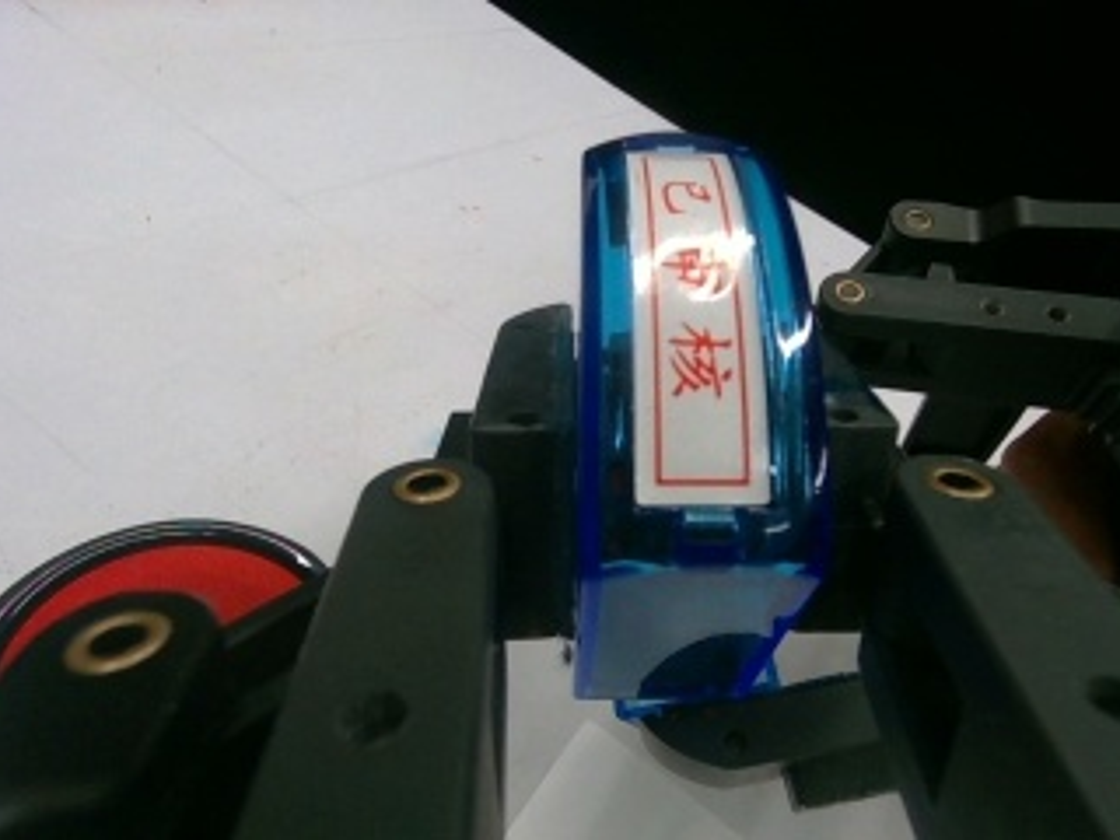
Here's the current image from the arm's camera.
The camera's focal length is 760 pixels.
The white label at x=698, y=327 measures 1.3 centimetres across.
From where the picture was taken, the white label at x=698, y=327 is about 8.2 centimetres away.
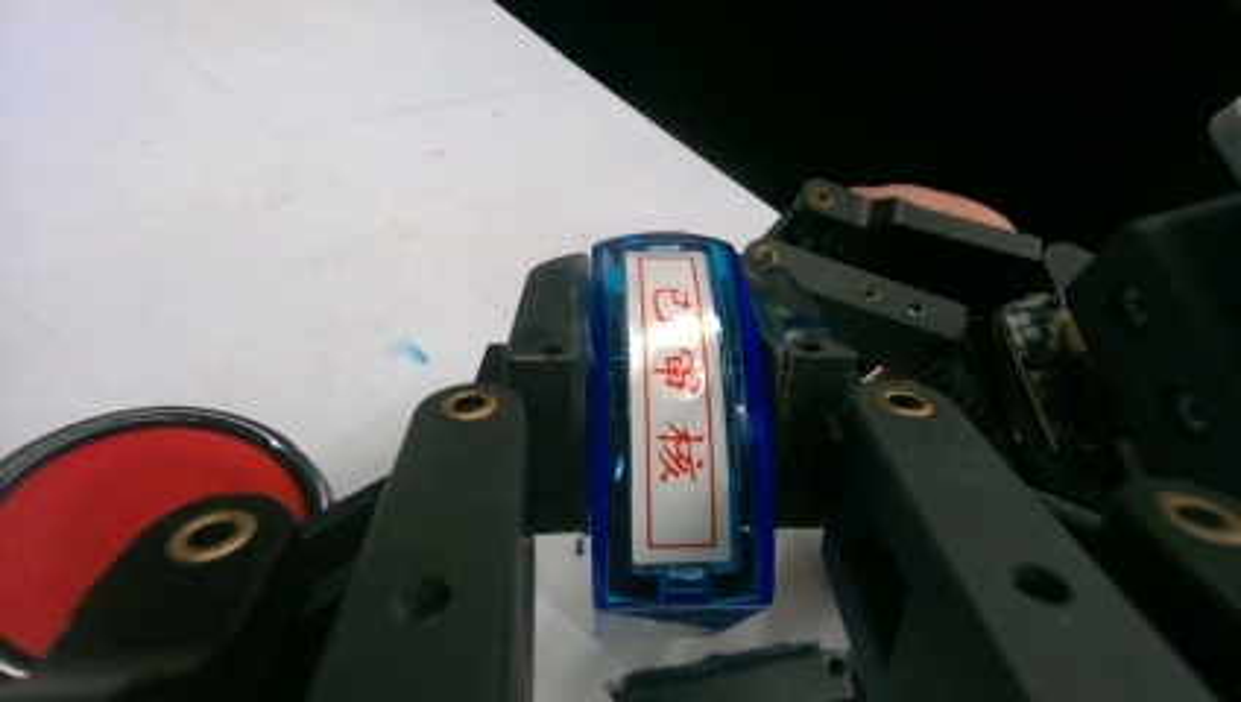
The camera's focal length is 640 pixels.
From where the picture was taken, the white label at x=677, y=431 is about 8.7 centimetres away.
